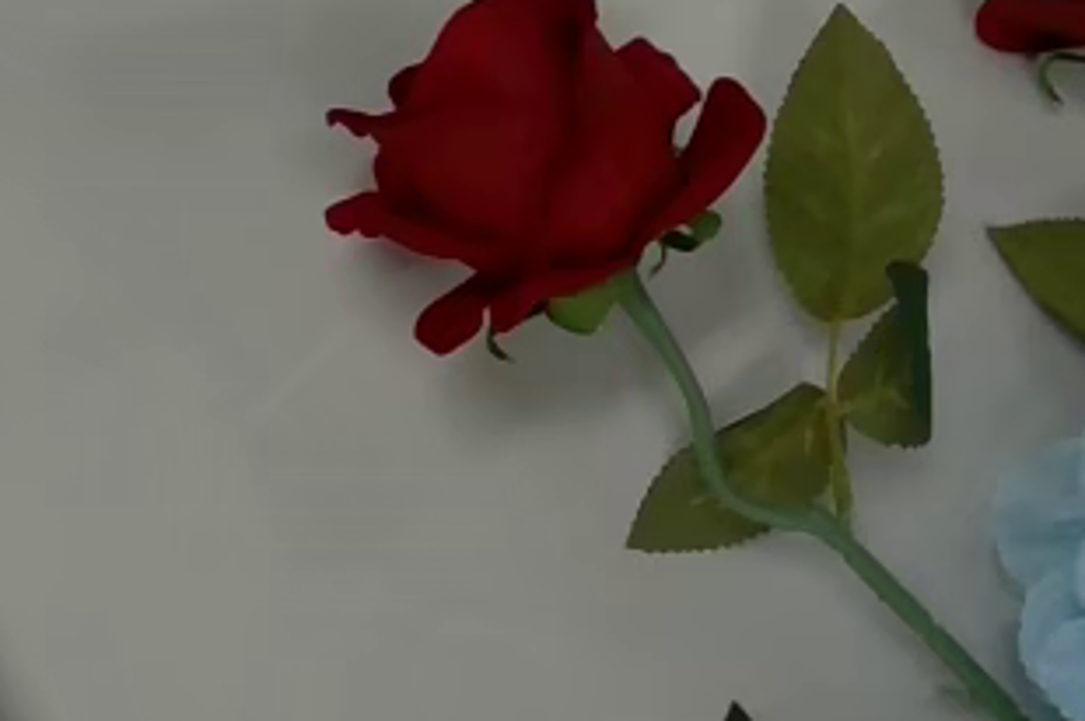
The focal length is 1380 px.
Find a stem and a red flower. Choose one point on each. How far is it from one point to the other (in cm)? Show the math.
Stem: pixel (971, 677), depth ~ 34.2 cm
Red flower: pixel (523, 138), depth ~ 27.5 cm
Gap in the image plane ~ 17.6 cm
Depth gap = 34.2 - 27.5 = 6.7 cm
Total distance = sqrt(gap in the image plane**2 + depth gap**2) = sqrt(17.6**2 + 6.7**2) = 18.8 cm
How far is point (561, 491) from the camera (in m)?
0.337
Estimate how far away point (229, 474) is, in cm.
32.5
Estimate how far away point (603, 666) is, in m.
0.331
